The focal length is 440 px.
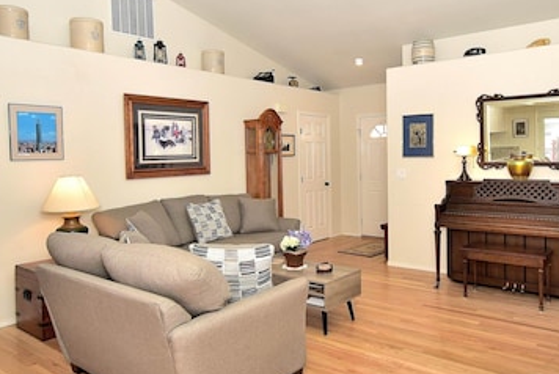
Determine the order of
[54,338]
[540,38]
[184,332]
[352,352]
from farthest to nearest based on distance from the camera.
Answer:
[540,38]
[54,338]
[352,352]
[184,332]

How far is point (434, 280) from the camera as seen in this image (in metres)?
4.78

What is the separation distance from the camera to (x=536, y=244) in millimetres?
4056

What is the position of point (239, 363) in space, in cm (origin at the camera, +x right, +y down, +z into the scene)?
(-19, 91, 238)

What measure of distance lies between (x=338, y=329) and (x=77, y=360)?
1.83m

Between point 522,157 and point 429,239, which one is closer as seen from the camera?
point 522,157

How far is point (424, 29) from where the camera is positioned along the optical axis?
16.6 ft

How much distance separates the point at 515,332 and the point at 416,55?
3319mm

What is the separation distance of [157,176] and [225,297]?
10.4 ft

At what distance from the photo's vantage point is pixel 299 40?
237 inches

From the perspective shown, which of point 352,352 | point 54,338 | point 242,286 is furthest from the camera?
point 54,338

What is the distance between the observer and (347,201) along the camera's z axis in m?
7.66

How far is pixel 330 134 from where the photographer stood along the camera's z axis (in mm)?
7426

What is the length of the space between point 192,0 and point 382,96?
3245 mm

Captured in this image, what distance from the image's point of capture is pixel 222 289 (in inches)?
91.1

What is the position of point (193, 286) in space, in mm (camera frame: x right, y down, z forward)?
(-391, 466, 2181)

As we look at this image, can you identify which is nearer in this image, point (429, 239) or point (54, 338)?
point (54, 338)

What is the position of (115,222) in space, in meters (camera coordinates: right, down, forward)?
(-1.54, 0.33, 4.48)

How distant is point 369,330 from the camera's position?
3.52 meters

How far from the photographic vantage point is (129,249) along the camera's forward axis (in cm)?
248

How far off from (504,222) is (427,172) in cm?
122

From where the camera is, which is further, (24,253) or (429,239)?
(429,239)

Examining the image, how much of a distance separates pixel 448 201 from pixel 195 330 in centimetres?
332
